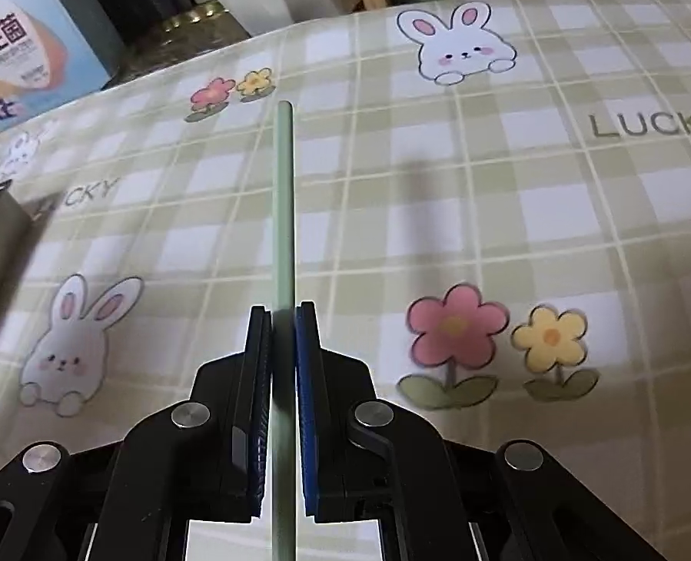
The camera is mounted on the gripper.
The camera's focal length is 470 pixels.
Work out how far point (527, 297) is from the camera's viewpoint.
Approximately 187 millimetres.

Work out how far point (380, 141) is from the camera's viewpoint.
Approximately 264 millimetres.

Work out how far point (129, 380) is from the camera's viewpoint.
Approximately 214 millimetres.

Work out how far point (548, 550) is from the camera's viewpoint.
Approximately 53 millimetres.

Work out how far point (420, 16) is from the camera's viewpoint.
Approximately 315 millimetres.

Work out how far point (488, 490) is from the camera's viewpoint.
Approximately 71 millimetres.

